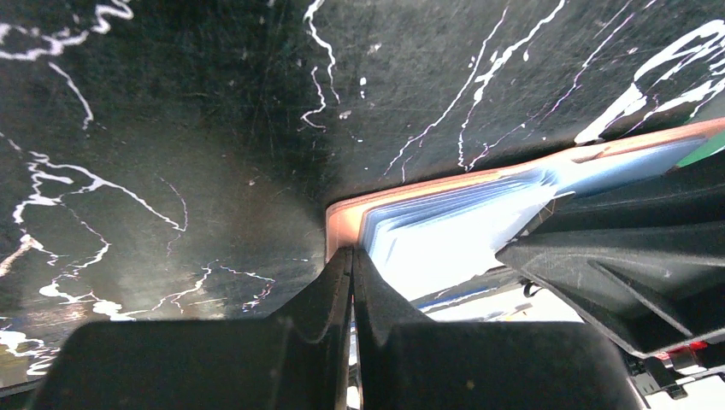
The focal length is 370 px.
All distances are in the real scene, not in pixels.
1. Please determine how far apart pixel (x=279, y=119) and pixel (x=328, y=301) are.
1.7 inches.
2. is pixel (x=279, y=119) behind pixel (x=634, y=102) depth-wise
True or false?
False.
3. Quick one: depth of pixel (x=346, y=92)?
2.9 inches.
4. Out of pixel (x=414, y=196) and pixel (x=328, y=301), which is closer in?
Pixel (x=328, y=301).
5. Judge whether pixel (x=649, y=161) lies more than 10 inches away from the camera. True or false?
False.
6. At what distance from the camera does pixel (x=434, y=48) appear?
2.7 inches.
